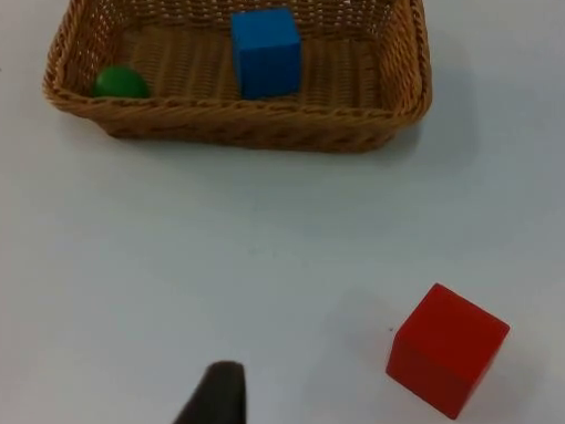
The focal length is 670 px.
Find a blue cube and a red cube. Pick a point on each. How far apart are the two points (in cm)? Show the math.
Blue cube: pixel (267, 52), depth ≈ 52.7 cm
Red cube: pixel (447, 348), depth ≈ 37.3 cm
Gap across the image ≈ 22.6 cm
Depth gap = 52.7 − 37.3 = 15.4 cm
Straight-line distance = √(gap across the image² + depth gap²) = √(22.6² + 15.4²) = 27.3 cm
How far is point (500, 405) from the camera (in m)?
0.407
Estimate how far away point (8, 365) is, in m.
0.427
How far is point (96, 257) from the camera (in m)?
0.481
